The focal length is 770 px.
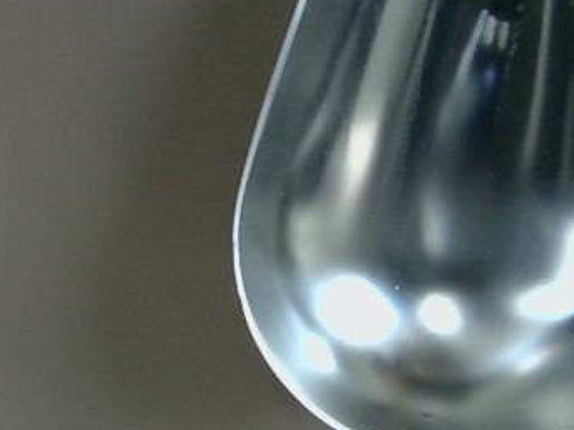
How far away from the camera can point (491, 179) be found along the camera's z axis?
6.44 inches

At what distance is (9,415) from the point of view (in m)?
0.235

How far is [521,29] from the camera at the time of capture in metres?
0.164

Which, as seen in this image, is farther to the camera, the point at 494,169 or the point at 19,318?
the point at 19,318

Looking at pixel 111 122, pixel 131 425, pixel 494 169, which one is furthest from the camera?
pixel 131 425

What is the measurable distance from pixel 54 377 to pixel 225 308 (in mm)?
58

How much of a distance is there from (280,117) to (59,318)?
3.89 inches

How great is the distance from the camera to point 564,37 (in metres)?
0.164

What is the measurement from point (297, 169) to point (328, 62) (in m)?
0.024

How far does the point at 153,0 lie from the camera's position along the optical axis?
19.7cm

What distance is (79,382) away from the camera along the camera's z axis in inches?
9.08

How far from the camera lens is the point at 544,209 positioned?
162mm

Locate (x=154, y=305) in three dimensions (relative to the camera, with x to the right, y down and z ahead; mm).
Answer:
(-38, 26, 222)

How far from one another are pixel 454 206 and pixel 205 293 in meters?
0.084

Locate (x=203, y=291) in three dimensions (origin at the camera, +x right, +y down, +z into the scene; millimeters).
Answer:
(-24, 22, 220)

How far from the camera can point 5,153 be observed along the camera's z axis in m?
0.211

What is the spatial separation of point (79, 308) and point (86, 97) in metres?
0.063

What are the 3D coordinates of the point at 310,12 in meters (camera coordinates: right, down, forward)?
(0.005, -0.045, 0.173)

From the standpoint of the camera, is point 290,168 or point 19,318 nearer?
point 290,168

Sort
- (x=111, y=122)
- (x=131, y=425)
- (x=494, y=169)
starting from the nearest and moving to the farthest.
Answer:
(x=494, y=169) → (x=111, y=122) → (x=131, y=425)

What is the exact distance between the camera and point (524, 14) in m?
0.164

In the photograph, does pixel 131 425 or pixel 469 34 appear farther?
pixel 131 425

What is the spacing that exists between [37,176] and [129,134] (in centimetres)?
3.0
